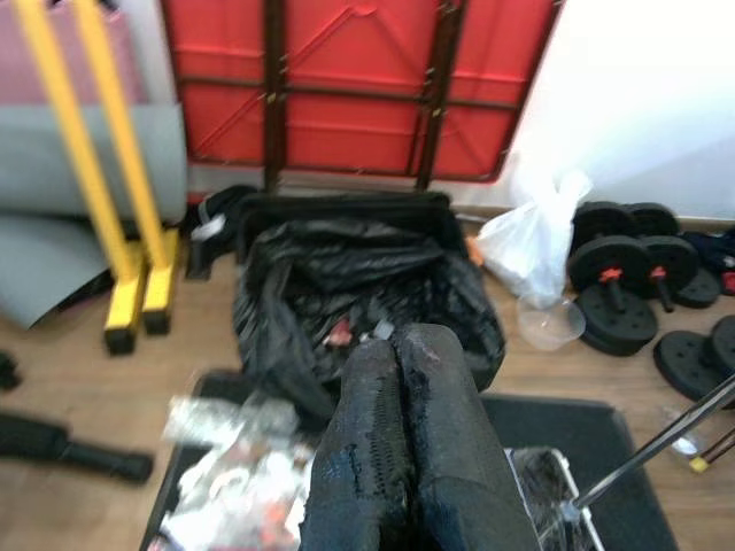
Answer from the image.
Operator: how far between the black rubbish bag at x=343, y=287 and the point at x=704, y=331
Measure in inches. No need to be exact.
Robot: Approximately 40 inches
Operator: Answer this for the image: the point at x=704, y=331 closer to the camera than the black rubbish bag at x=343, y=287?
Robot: No
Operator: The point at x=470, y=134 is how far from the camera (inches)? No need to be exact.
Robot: Approximately 47 inches
